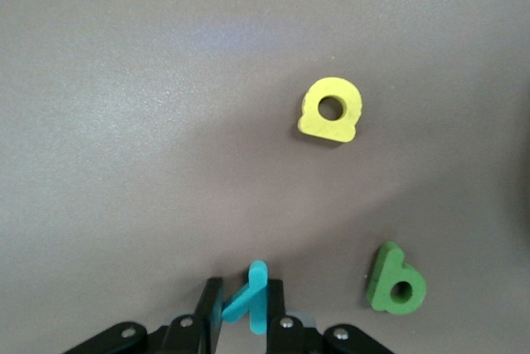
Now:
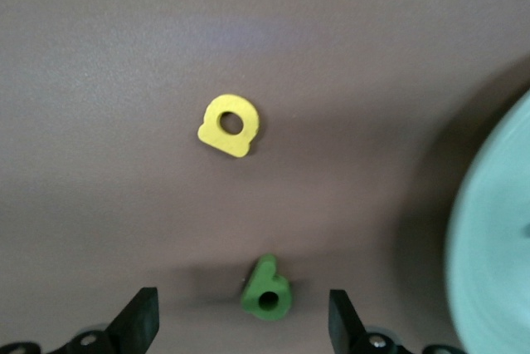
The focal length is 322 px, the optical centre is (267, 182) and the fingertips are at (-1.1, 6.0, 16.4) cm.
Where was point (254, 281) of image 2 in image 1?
[382, 274]
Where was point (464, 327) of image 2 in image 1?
out of view
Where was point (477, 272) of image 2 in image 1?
out of view
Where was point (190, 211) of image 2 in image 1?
[298, 213]
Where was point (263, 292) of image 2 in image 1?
[394, 284]
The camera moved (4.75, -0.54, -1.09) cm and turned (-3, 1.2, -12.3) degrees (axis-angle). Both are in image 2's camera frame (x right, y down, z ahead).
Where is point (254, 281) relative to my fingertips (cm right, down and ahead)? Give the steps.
Same point in image 1: (382, 274)
Lens distortion: small
Without the rotation = (382, 274) rotated by (3, -1.2, 12.3) degrees = (353, 277)
Shift in x = 353 − 254 = 99 px
Pixels from centre = 353 − 267 = 86 px
Depth = (focal length × move right − pixels from centre × move ahead) / shift = (322 × 4.75 − 86 × (-1.09)) / 99 = (1529.5 − (-93.74)) / 99 = 1623.24 / 99 = 16.4 cm
Right of the camera = (x − centre x) × depth / focal length = (254 − 267) × 16.4 / 322 = -0.7 cm
Down from the camera = (y − centre y) × depth / focal length = (281 − 182) × 16.4 / 322 = 5.0 cm
From the fingertips = (right, down, depth) − fingertips = (-0.7, 5.0, 16.4) − (-1.1, 6.0, 16.4) = (0.4, -1.0, 0.0) cm
Between the fingers? yes
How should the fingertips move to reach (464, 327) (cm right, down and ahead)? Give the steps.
Same point in image 1: out of view, so can't triangulate
Estimated depth ≈ 14.5 cm
Right of the camera = (x − centre x) × depth / focal length = (464 − 267) × 14.5 / 322 = 8.9 cm
Down from the camera = (y − centre y) × depth / focal length = (327 − 182) × 14.5 / 322 = 6.5 cm
From the fingertips = (right, down, depth) − fingertips = (8.9, 6.5, 14.5) − (-1.1, 6.0, 16.4) = (10.0, 0.5, -1.9) cm
Between the fingers? no
